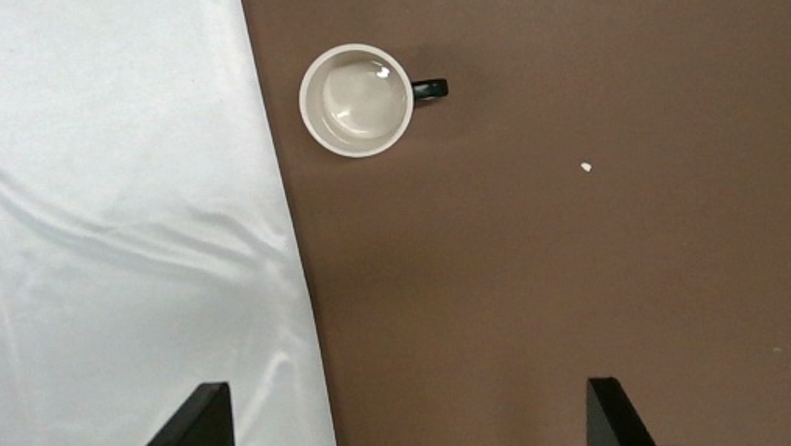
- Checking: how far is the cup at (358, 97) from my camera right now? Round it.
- I'd estimate 23 in.
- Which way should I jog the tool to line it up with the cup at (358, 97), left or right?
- I'd say left.
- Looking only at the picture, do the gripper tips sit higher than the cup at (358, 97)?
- No.
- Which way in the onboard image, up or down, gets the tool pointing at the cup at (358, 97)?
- Up, as the camera sees it.
